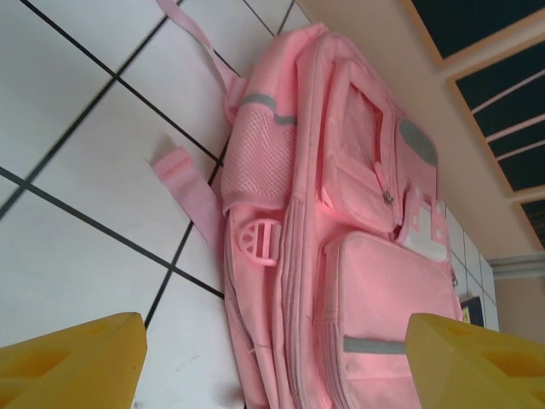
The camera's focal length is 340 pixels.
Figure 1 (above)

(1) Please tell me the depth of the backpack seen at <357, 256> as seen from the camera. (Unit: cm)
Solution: 27.1 cm
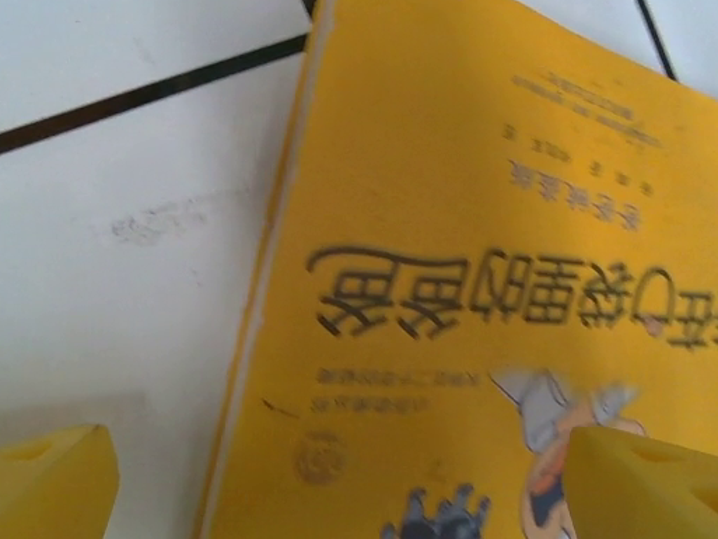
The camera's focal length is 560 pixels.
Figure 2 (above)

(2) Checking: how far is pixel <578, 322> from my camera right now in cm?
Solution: 12.7 cm
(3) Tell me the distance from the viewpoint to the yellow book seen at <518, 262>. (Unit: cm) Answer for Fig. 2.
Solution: 12.1 cm
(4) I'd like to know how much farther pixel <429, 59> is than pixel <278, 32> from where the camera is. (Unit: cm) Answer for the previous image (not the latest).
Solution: 10.1 cm
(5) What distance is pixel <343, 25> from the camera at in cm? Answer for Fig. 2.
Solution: 10.6 cm
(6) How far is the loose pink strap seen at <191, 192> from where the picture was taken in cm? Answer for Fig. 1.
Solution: 24.9 cm
